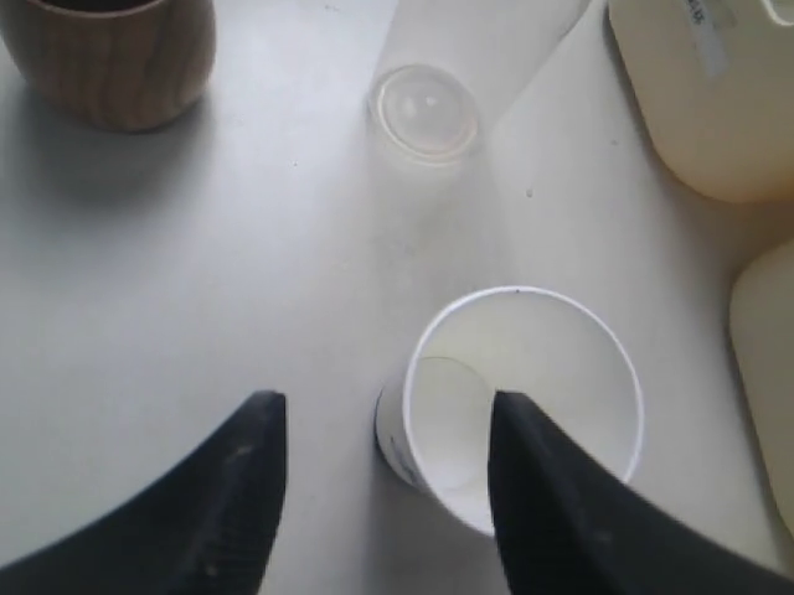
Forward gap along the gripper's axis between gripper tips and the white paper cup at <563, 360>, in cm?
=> 8.2 cm or so.
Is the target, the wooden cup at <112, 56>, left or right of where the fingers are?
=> Left!
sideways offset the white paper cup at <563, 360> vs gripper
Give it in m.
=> Just about 0.059 m right.
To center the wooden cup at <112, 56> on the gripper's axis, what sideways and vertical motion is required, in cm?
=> It's 9.2 cm left and 6.7 cm up in the gripper's frame.
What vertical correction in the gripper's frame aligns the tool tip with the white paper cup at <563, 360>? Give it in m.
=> Move 0.029 m down.
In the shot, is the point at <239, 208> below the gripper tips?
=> No.
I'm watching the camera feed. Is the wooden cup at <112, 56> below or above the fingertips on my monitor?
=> In the photo, the wooden cup at <112, 56> is above the fingertips.
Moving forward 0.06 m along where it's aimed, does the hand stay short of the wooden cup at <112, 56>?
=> Yes
